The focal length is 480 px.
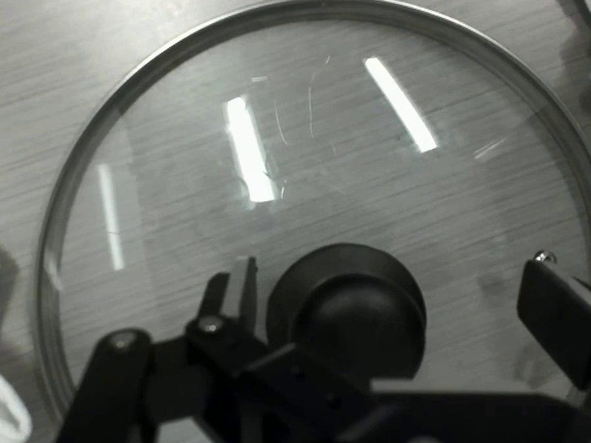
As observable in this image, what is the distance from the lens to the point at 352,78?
7.94 inches

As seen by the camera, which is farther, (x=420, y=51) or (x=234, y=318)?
(x=420, y=51)

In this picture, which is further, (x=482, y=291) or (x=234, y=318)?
(x=482, y=291)

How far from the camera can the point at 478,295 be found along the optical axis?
0.707 ft

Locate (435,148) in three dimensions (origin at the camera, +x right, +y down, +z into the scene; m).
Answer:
(0.059, -0.031, 0.206)

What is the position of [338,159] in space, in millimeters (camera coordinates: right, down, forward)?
(18, -26, 205)

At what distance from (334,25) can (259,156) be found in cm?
6.2

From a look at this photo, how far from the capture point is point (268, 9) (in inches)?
7.68

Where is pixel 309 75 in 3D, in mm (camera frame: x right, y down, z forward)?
(6, -61, 201)

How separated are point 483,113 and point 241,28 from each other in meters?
0.107

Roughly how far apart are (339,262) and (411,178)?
0.062 meters

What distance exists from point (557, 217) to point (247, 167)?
0.137 m

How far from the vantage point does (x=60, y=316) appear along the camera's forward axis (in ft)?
0.689

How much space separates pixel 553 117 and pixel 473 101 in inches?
1.36

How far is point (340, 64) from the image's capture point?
201 millimetres

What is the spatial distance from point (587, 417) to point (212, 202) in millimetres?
157

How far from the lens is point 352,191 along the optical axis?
0.207m

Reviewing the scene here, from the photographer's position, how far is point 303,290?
0.540ft

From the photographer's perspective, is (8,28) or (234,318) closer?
(234,318)

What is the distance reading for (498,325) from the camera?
0.714 ft

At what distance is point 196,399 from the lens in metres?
0.113
